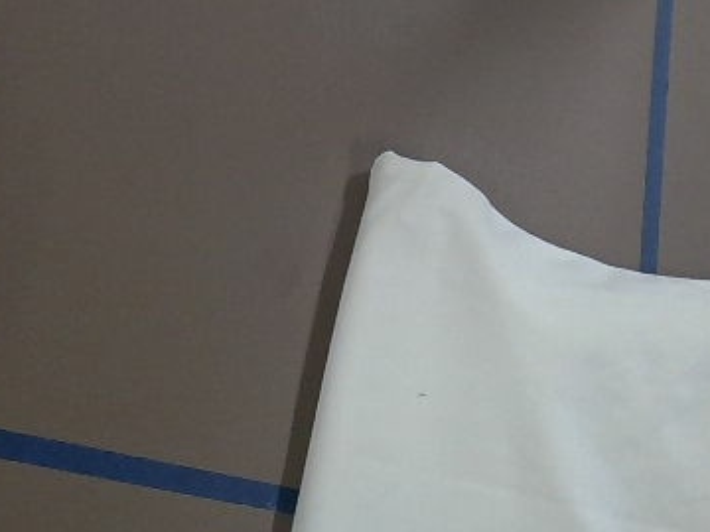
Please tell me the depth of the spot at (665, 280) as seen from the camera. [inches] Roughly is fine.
17

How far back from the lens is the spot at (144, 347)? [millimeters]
342

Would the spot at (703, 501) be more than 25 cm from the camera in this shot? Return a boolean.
true

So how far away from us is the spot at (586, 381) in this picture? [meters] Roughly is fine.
0.41

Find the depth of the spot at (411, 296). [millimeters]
390

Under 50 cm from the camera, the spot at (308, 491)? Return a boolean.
true

